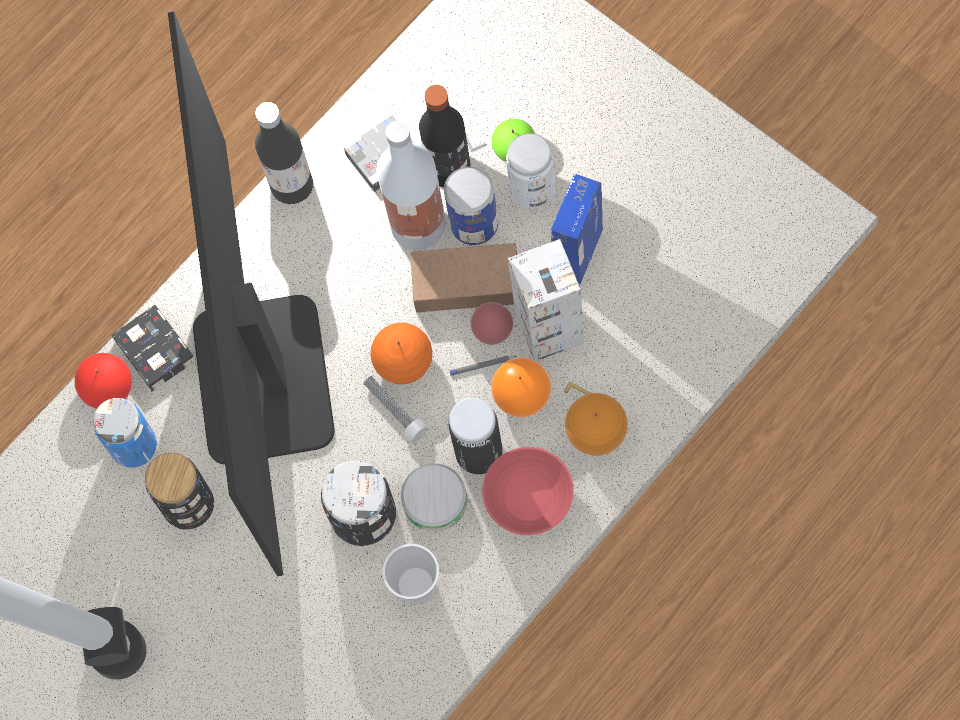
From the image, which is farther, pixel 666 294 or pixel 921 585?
pixel 921 585

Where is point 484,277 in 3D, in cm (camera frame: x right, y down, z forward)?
(0.6, -11.0, 309.7)

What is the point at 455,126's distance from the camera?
3.048 m

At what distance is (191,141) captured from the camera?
2707 mm

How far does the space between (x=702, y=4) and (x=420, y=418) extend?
128.9 cm

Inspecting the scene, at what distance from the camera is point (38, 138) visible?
4056mm

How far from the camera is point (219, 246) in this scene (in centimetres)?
281.5

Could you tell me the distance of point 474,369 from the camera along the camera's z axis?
3099mm

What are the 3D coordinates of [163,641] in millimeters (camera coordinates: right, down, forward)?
(-409, 364, 3007)

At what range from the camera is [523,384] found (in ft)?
9.896

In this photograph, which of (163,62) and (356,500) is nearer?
(356,500)

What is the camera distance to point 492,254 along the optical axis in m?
3.107

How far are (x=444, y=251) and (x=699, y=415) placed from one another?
0.404m

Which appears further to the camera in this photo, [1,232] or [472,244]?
[1,232]

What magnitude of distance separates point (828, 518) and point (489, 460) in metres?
0.931

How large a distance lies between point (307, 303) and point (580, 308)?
396mm

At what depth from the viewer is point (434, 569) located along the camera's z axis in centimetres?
296.4
